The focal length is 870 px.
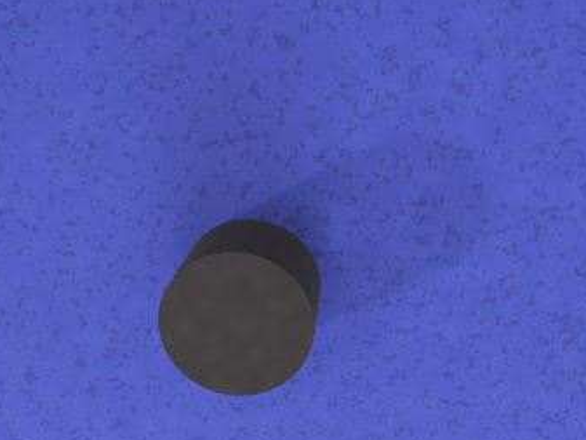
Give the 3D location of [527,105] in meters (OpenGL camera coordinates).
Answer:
(0.047, 0.023, -0.172)

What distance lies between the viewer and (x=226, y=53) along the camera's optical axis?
0.175 meters

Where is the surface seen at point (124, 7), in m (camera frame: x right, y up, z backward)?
(-0.032, 0.040, -0.174)

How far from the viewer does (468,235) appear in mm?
180

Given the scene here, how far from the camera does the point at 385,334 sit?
0.188 meters

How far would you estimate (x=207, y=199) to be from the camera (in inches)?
7.20

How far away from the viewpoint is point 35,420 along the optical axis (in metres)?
0.201

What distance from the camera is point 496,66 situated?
170mm

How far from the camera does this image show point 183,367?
6.66 inches

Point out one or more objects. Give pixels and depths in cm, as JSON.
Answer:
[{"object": "cap", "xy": [242, 308], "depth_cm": 16.5}]

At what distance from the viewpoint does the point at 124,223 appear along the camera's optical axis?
186 mm
